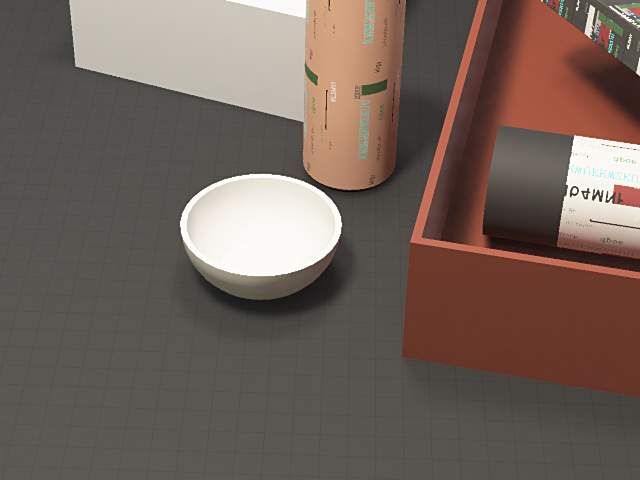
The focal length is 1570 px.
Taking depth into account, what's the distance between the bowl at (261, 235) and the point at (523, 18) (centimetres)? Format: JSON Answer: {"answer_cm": 28.4}
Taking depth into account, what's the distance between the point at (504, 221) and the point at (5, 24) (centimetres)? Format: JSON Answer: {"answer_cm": 38.0}
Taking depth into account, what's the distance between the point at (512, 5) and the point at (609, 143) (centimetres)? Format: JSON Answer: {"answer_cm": 24.2}
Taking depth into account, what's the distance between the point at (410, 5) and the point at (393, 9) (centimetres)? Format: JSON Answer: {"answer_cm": 23.2}
